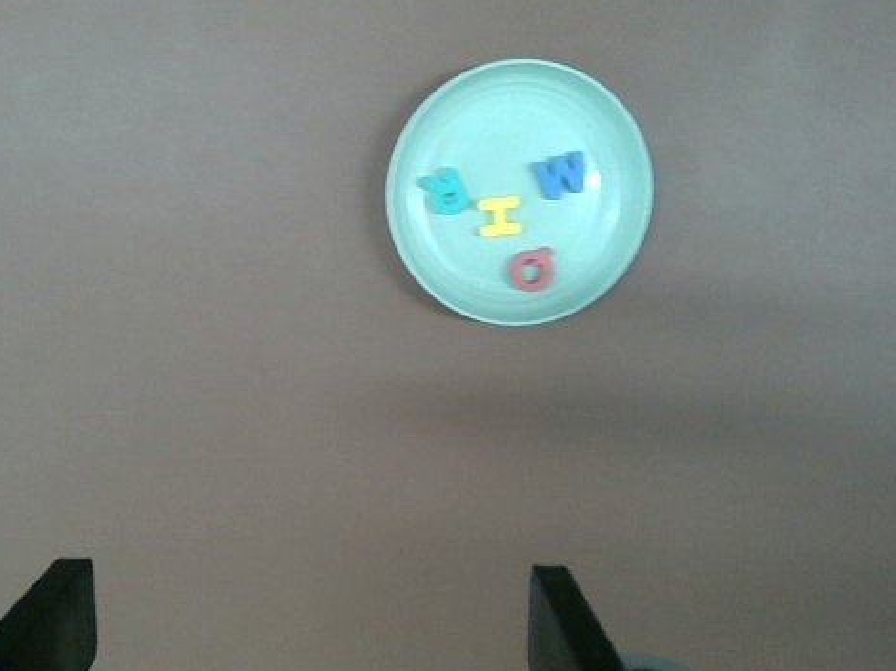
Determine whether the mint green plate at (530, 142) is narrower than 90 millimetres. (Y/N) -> N.
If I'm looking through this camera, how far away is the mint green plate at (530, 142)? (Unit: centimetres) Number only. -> 57.1
